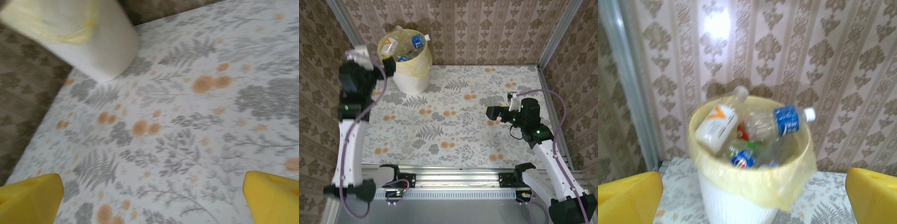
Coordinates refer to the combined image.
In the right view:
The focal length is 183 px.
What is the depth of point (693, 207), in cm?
53.2
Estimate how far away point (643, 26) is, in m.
0.440
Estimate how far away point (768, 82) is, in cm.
52.3
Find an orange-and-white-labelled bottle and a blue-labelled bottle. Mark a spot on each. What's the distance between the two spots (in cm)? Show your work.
Orange-and-white-labelled bottle: pixel (717, 128), depth ≈ 38.4 cm
Blue-labelled bottle: pixel (777, 122), depth ≈ 39.7 cm
Gap in the image plane ≈ 13.0 cm
Depth gap = 39.7 − 38.4 = 1.3 cm
Distance = √(gap in the image plane² + depth gap²) = √(13.0² + 1.3²) = 13.1 cm
